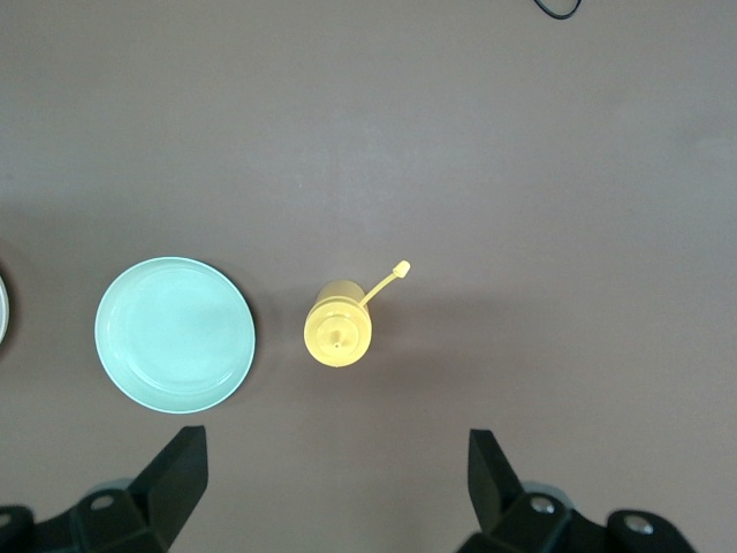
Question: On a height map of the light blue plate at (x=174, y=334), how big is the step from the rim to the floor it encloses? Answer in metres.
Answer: 0.02

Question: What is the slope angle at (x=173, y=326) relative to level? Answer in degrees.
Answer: 1

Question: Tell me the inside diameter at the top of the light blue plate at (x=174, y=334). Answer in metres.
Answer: 0.18

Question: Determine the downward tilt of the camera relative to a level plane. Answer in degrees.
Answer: 84

